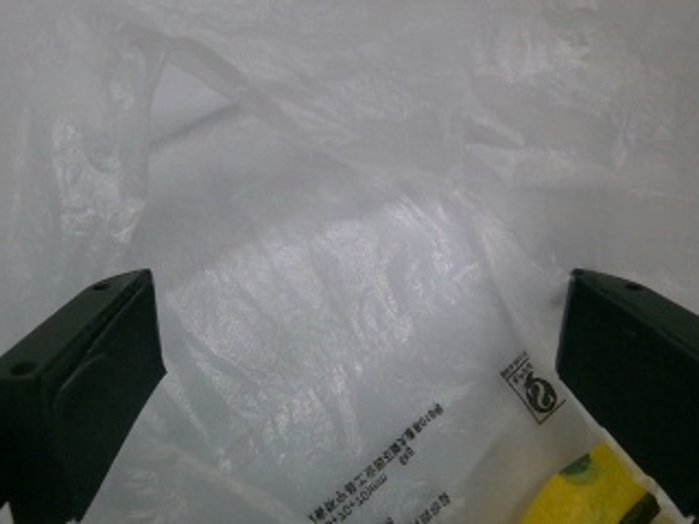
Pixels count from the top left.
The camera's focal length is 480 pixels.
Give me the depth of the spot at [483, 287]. 187 mm.
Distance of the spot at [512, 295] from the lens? 187 mm.
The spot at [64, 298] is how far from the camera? 148 mm.
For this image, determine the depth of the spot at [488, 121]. 236 mm.
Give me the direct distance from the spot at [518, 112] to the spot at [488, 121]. 22 mm.
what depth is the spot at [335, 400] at 153 mm.
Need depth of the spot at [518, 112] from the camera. 246 mm.
